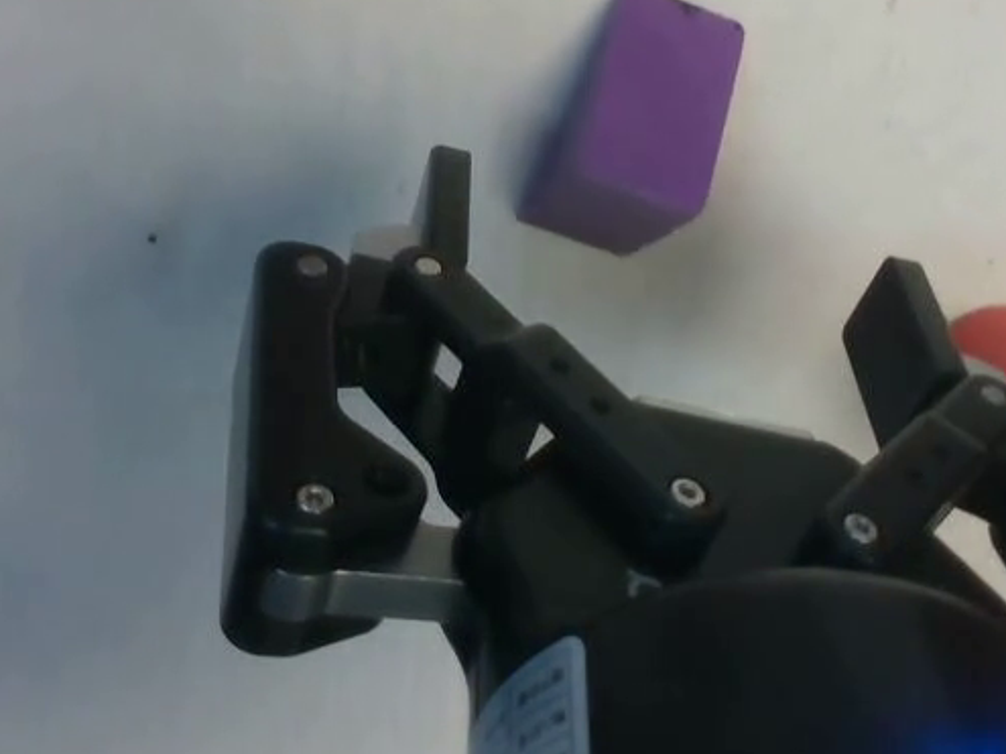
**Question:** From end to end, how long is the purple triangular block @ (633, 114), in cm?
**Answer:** 5.7 centimeters.

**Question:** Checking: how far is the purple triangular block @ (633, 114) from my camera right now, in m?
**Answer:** 0.245 meters.

